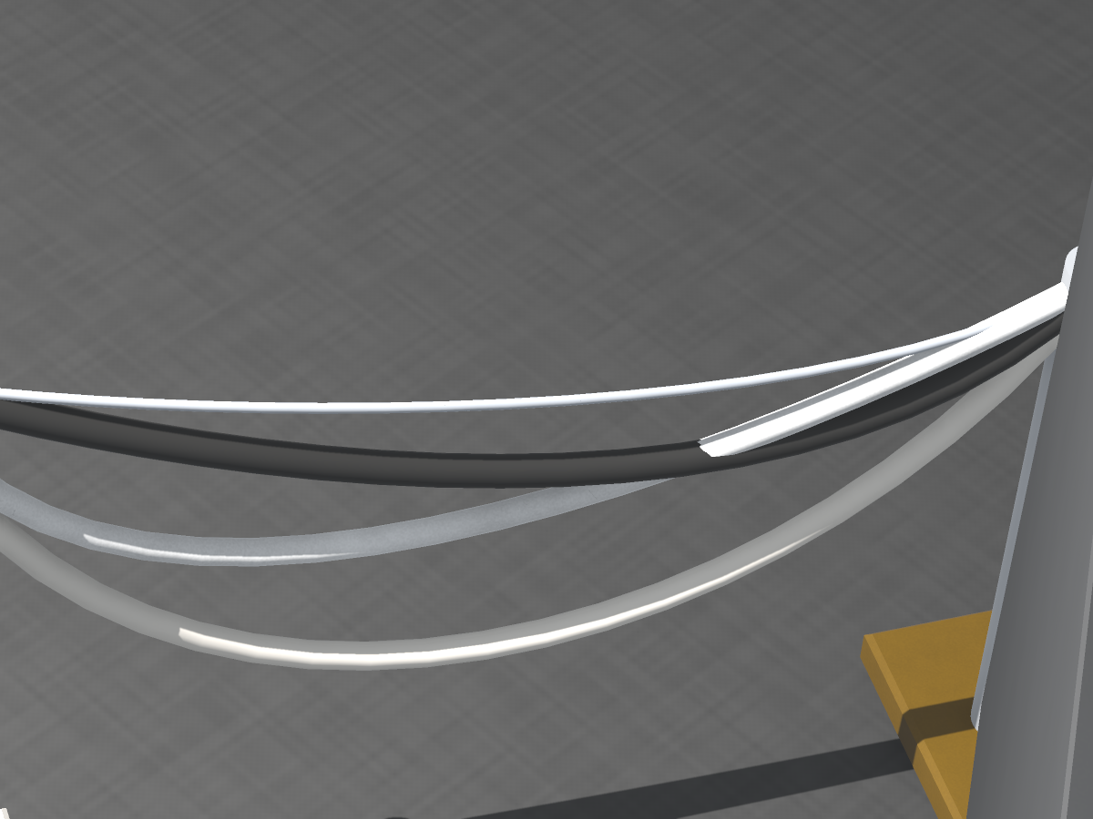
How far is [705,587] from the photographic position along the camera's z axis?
4.455ft

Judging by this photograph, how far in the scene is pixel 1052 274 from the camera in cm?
163.5

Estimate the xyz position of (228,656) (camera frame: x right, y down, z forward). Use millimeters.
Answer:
(-94, 73, 1312)

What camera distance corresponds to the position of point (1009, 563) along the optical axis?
1.40m

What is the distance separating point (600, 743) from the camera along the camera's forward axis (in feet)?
4.79

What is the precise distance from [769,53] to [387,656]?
45.1 cm

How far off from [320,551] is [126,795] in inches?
6.92

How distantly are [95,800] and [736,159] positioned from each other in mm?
389

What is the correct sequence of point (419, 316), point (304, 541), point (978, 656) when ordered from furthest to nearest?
point (419, 316) → point (978, 656) → point (304, 541)

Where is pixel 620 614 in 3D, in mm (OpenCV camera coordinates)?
(23, 62, 1356)

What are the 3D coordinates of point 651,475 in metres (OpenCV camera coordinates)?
(0.031, 0.019, 1.312)

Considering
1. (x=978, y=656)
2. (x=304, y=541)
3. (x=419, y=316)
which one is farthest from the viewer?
(x=419, y=316)

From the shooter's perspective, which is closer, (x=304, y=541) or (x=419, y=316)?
(x=304, y=541)

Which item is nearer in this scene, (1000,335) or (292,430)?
(1000,335)

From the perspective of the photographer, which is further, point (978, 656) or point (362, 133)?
point (362, 133)

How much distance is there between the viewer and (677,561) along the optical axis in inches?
59.87

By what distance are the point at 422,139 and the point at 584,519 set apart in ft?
0.66

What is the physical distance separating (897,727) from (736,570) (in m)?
0.14

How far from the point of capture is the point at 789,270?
1.63 metres

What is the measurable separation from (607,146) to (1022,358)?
1.212ft

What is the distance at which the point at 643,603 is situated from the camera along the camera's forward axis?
53.39 inches

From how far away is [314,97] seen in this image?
5.497ft

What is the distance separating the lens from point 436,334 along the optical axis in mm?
1590
